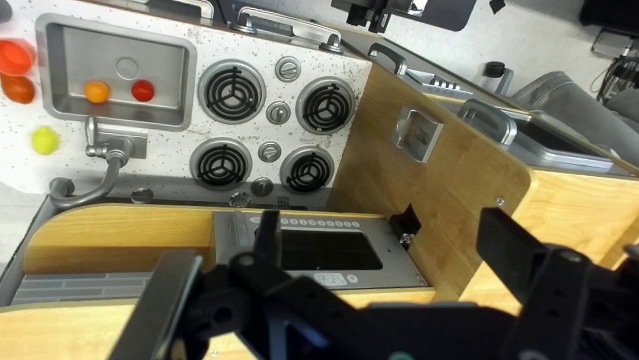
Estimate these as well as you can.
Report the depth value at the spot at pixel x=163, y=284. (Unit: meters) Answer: 0.101 meters
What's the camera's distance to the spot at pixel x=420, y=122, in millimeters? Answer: 587 millimeters
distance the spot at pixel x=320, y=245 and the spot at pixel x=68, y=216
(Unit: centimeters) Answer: 37.6 centimeters
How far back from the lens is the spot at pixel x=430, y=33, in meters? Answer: 1.375 meters
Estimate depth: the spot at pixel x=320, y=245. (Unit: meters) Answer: 0.571 meters
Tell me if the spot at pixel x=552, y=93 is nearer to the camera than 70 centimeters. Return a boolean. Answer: false
